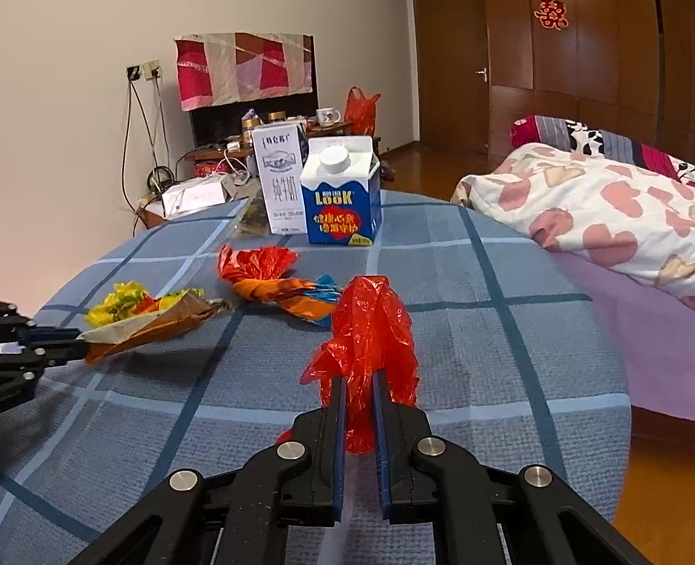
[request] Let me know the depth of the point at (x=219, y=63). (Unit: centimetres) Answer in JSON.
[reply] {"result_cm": 133.2}
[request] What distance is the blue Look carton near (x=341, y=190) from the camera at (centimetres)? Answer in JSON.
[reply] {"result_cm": 34.9}
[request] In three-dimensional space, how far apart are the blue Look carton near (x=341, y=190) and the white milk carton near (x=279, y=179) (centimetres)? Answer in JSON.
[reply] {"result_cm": 8.2}
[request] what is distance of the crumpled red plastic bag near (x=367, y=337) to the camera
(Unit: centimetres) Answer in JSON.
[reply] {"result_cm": 12.6}
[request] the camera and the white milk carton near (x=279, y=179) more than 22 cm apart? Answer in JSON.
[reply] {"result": true}
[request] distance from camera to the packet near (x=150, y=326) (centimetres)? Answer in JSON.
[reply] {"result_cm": 21.6}
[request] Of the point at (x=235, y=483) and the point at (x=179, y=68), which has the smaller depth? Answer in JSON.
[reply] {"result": "point at (x=235, y=483)"}
